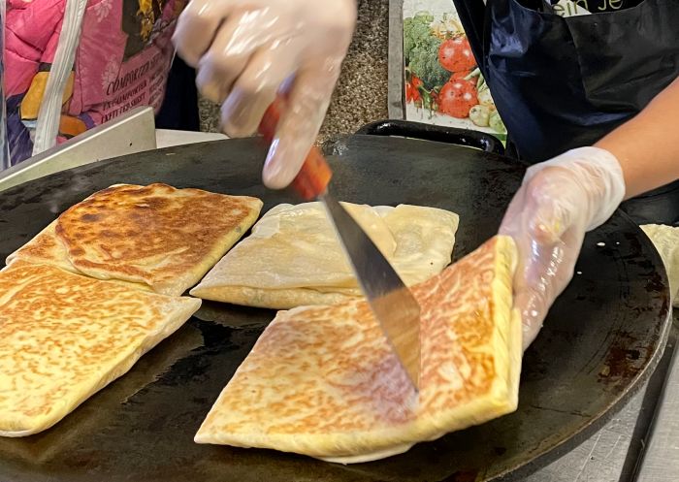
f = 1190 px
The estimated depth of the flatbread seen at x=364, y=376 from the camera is 847 millimetres.
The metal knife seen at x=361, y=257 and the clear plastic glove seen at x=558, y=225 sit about 174 millimetres from each other.
